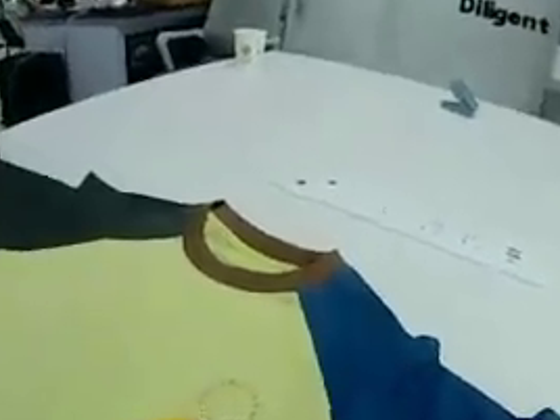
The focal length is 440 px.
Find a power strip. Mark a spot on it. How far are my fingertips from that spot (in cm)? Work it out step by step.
Where the fingertips would meet: pixel (377, 411), depth ~ 12.8 cm
Power strip: pixel (360, 199), depth ~ 45.6 cm
Forward = object depth - fingertip depth = 45.6 - 12.8 = 32.8 cm
Right of the fingertips ~ 0.9 cm
Down from the fingertips ~ -8.7 cm
Straight-line distance = sqrt(forward**2 + right**2 + down**2) = sqrt(32.8**2 + 0.9**2 + (-8.7)**2) = 33.9 cm
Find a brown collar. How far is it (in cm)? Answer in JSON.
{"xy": [312, 266], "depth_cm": 33.6}
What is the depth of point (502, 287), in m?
0.36
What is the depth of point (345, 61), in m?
2.44
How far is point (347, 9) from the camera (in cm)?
229.1
